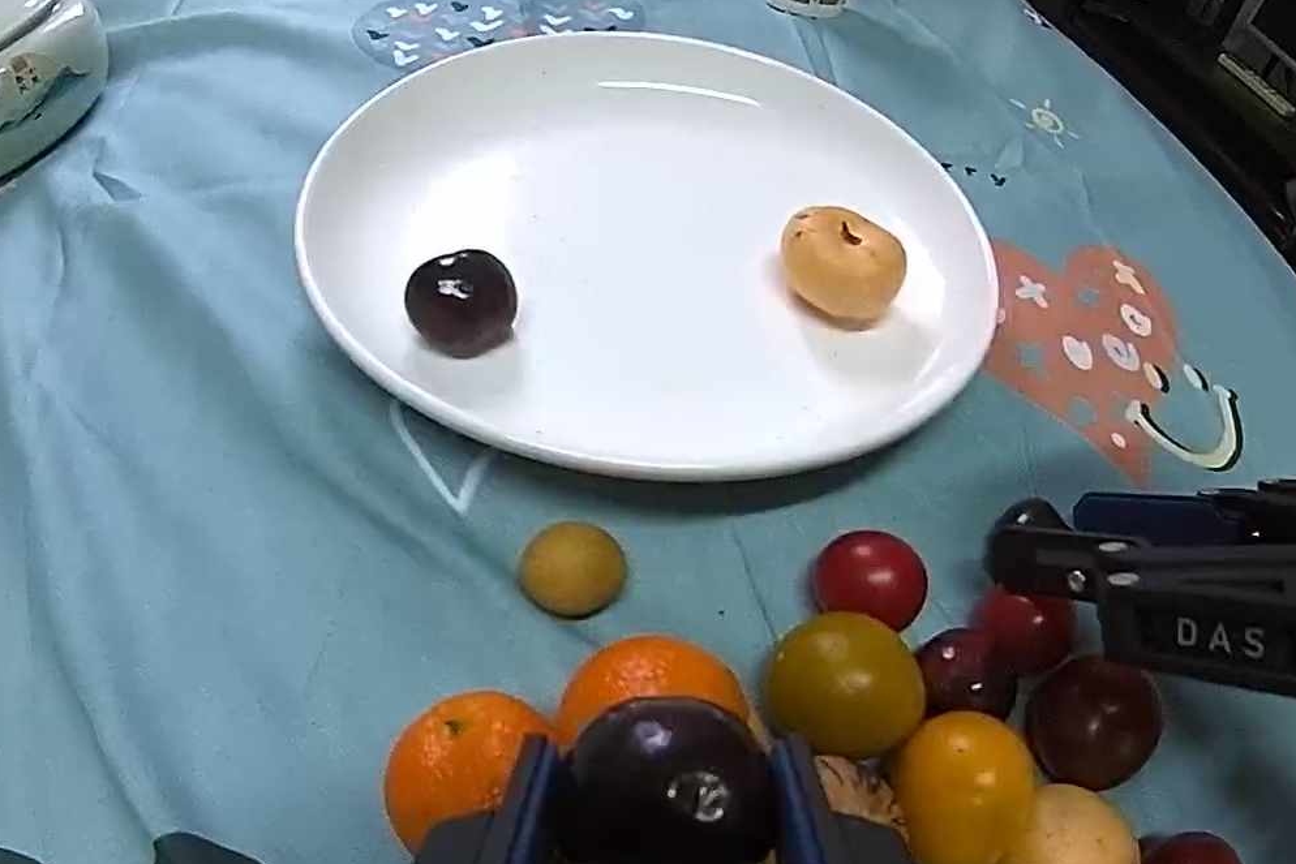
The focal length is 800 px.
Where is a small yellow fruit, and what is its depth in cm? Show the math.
Location: (574, 568)
Edge pixels: (531, 538), (615, 601)
Apparent size = sqrt((615 - 531)^2 + (601 - 538)^2) = 105 px
True size ≈ 2.7 cm
Depth = focal length * true size / apparent size = 800 * 2.7 / 105 = 20.6 cm
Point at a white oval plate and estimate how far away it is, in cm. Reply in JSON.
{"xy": [649, 77], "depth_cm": 32.3}
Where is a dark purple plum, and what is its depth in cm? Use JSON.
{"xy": [665, 790], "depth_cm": 10.4}
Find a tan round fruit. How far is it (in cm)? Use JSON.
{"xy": [841, 266], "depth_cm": 25.6}
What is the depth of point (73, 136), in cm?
29.9
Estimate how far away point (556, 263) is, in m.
0.274
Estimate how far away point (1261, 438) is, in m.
0.298
